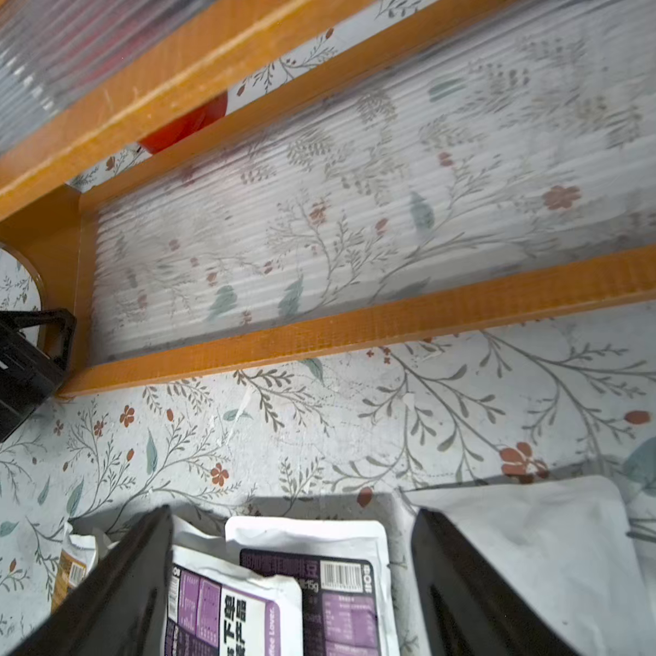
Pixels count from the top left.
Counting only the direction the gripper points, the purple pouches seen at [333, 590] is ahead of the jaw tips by 47 millimeters.
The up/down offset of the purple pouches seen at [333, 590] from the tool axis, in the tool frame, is 108 millimeters down.
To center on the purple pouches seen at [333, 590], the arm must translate right.
